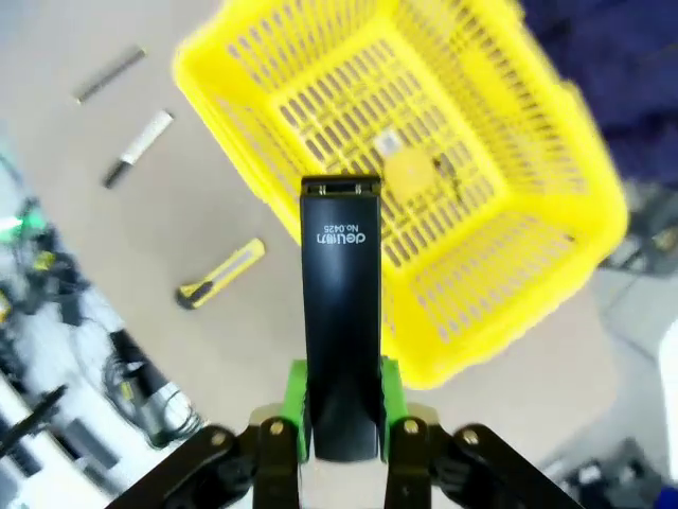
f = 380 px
The surface at (x=31, y=215) and the round yellow tape measure at (x=408, y=176) differ in depth, and the closer of them is the round yellow tape measure at (x=408, y=176).
Between the surface at (x=657, y=326) and the basket at (x=507, y=224), the one that comes first in depth is the basket at (x=507, y=224).
The picture puts the black stapler at (x=341, y=306) at a depth of 12 centimetres.
The range from the camera to the surface at (x=78, y=63) is 42 centimetres.
Given the surface at (x=147, y=440) and the surface at (x=180, y=351), the farther one from the lens is the surface at (x=147, y=440).
Looking through the camera, the surface at (x=564, y=327) is about 51 centimetres away.
The distance between the lens and the surface at (x=31, y=93) is 43 centimetres.
